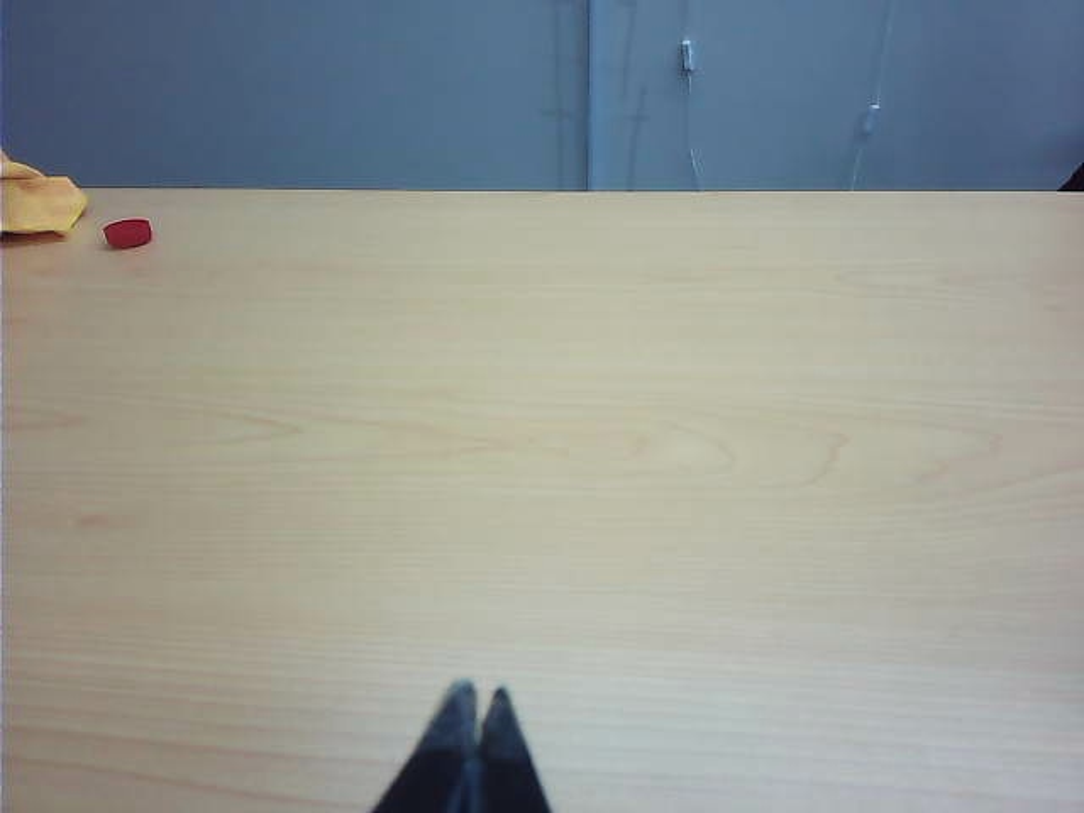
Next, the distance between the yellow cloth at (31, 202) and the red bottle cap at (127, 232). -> 4.2 inches
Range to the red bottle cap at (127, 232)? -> 23.5 inches
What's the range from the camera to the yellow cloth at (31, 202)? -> 24.8 inches
